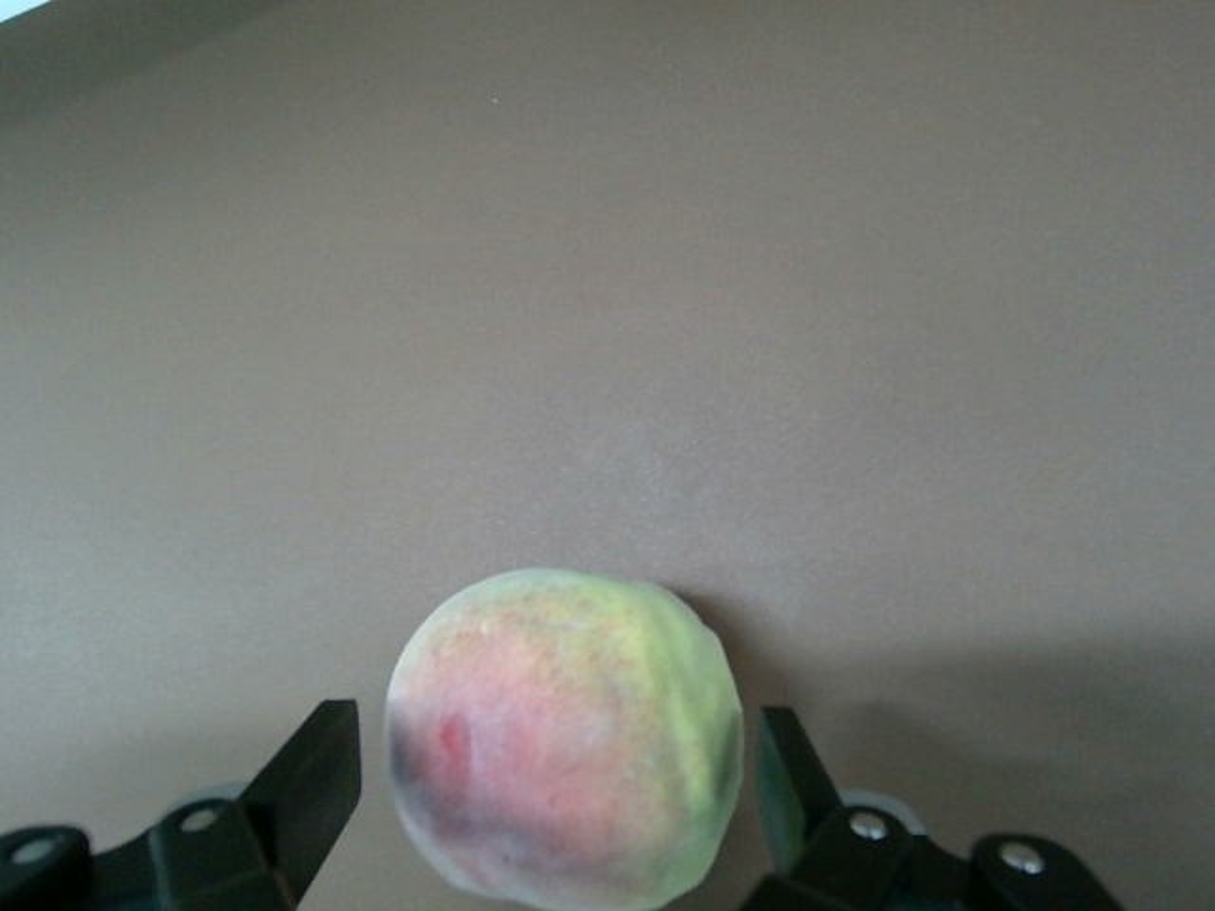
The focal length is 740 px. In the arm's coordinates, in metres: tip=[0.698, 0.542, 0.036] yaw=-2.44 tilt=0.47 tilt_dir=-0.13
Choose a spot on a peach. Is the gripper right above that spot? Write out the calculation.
Peach: at (562, 720)
Where the gripper would land: (564, 725)
Gap right in the image ≈ 0.012 m
Gap up in the image ≈ 0.005 m
Image right, in the arm's axes = (cos(yaw), sin(yaw)) = (cos(-2.44), sin(-2.44)) = (-0.764, -0.645)
Image up, in the arm's axes = (-sin(yaw), cos(yaw)) = (0.645, -0.764)
Move = gap right · image right + gap up · image up = 0.012 · (-0.764, -0.645) + 0.005 · (0.645, -0.764) = (-0.006, -0.012) m
Target = tip + move = (0.698, 0.542) + (-0.006, -0.012) = (0.692, 0.530) m
Distance to move = √((-0.006)² + (-0.012)²) = 0.013 m
Lined up (within 0.02 m)? 0.013 < 0.02, so yes
